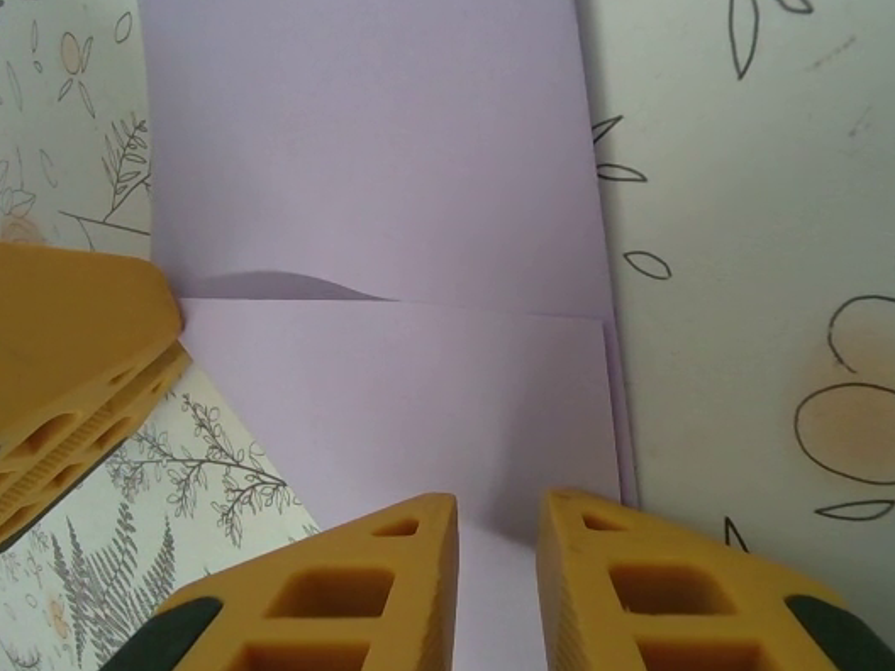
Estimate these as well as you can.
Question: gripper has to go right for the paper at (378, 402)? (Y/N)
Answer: N.

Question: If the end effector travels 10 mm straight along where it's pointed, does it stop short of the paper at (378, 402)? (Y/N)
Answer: Y.

